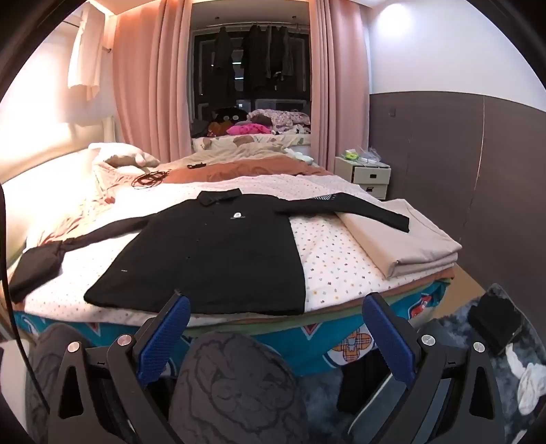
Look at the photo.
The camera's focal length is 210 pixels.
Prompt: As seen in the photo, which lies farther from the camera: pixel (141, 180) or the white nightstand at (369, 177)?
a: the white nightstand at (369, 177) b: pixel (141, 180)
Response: a

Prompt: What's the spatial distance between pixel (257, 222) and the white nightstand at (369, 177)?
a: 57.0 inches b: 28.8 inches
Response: a

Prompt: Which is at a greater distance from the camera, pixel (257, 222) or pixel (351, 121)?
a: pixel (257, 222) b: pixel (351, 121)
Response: b

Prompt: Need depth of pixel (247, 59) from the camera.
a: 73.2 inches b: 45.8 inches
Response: a

